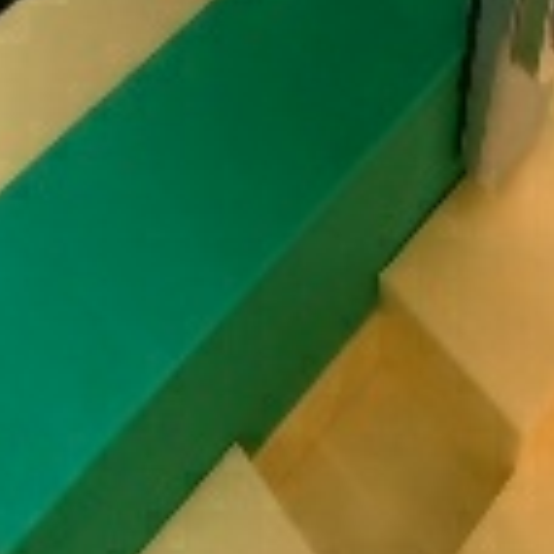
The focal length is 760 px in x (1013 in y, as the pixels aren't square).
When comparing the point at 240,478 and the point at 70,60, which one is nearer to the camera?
the point at 240,478

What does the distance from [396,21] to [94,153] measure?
4.9cm

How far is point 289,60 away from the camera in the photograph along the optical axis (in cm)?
11.8

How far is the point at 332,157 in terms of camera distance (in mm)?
110

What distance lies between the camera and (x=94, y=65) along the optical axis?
0.17 metres

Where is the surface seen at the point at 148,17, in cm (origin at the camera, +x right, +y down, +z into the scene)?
(-2.8, -4.3, 16.8)

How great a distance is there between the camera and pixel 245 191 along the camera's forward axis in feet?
0.36

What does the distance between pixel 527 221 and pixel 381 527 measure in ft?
0.16

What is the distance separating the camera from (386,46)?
118mm

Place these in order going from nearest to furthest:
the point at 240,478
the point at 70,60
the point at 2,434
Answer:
the point at 2,434 < the point at 240,478 < the point at 70,60

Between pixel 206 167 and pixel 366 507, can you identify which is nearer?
pixel 206 167

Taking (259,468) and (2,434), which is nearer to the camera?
(2,434)

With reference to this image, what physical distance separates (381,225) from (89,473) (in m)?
0.05

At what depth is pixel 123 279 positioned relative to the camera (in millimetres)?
105

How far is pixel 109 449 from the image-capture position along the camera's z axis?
0.320 ft

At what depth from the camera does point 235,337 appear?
0.349 ft

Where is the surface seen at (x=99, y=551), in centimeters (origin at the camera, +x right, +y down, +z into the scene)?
(-2.4, 2.8, 11.0)

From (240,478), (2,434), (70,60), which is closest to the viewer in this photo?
(2,434)

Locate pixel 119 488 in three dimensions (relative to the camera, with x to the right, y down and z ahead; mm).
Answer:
(-20, 21, 104)

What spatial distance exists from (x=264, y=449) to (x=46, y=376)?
0.05 metres

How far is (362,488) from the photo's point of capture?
145 mm
